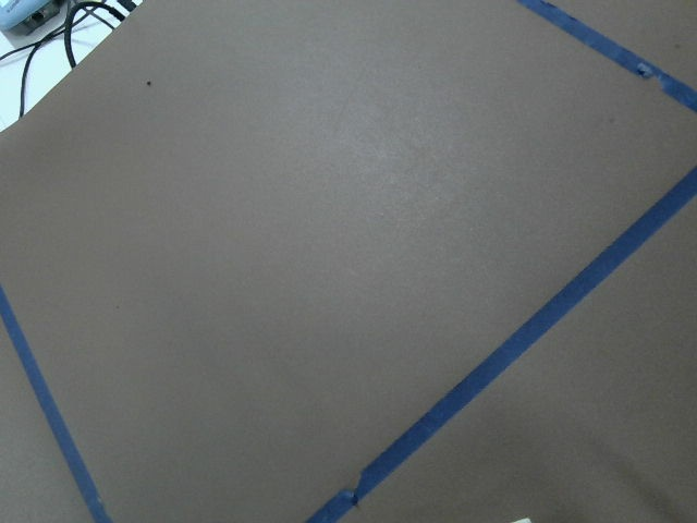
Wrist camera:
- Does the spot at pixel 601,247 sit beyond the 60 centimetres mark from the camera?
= no
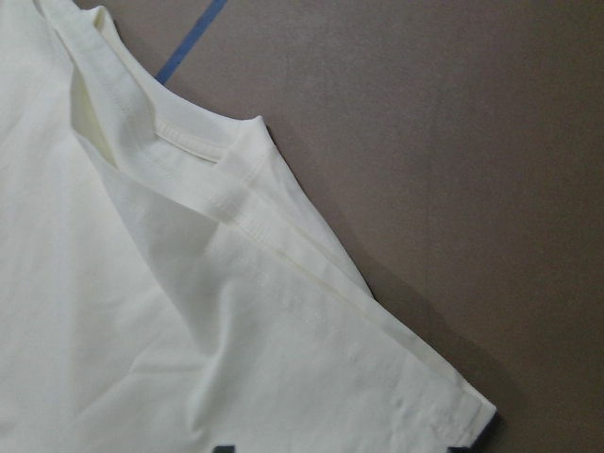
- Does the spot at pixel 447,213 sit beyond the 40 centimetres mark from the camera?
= no
